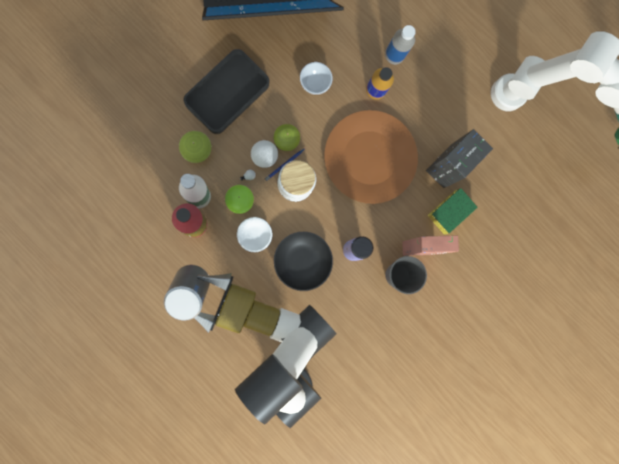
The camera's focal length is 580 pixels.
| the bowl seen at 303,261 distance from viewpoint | 1.5 m. |
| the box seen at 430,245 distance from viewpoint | 1.3 m. |
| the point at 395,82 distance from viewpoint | 1.5 m. |
